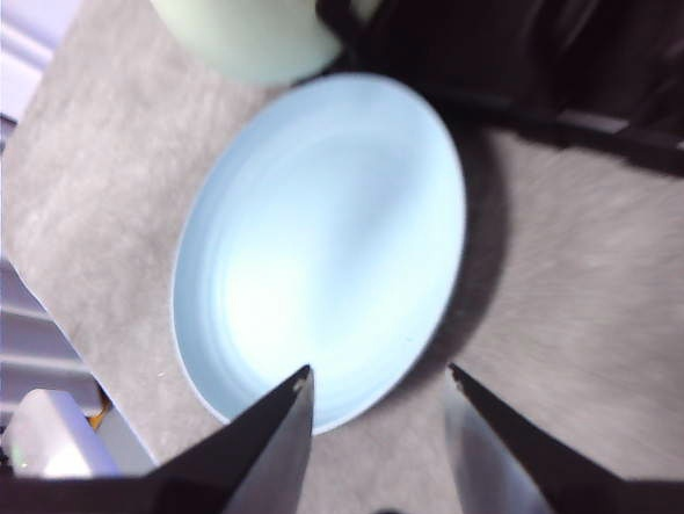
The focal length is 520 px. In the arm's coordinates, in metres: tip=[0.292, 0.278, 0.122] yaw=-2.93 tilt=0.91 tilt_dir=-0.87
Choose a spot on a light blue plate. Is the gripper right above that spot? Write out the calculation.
Light blue plate: at (318, 245)
Where the gripper would land: (512, 427)
Offset right in the image ≈ -0.104 m
Offset up in the image ≈ 0.108 m
Image right, in the arm's axes = (cos(yaw), sin(yaw)) = (cos(-2.93), sin(-2.93)) = (-0.978, -0.210)
Image up, in the arm's axes = (-sin(yaw), cos(yaw)) = (0.210, -0.978)
Move = offset right * image right + offset up * image up = -0.104 * (-0.978, -0.210) + 0.108 * (0.210, -0.978) = (0.124, -0.084) m
Target = tip + move = (0.292, 0.278) + (0.124, -0.084) = (0.416, 0.194) m
Length of the move = sqrt(0.124^2 + (-0.084)^2) = 0.150 m
Lined up (within 0.02 m)? 0.150 >= 0.02, so no
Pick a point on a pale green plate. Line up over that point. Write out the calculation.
Pale green plate: at (249, 34)
Where the gripper would land: (512, 427)
Offset right in the image ≈ -0.080 m
Offset up in the image ≈ 0.174 m
Image right, in the arm's axes = (cos(yaw), sin(yaw)) = (cos(-2.93), sin(-2.93)) = (-0.978, -0.210)
Image up, in the arm's axes = (-sin(yaw), cos(yaw)) = (0.210, -0.978)
Move = offset right * image right + offset up * image up = -0.080 * (-0.978, -0.210) + 0.174 * (0.210, -0.978) = (0.115, -0.153) m
Target = tip + move = (0.292, 0.278) + (0.115, -0.153) = (0.407, 0.125) m
Length of the move = sqrt(0.115^2 + (-0.153)^2) = 0.191 m
Already lined up (within 0.02 m)? 0.191 >= 0.02, so no
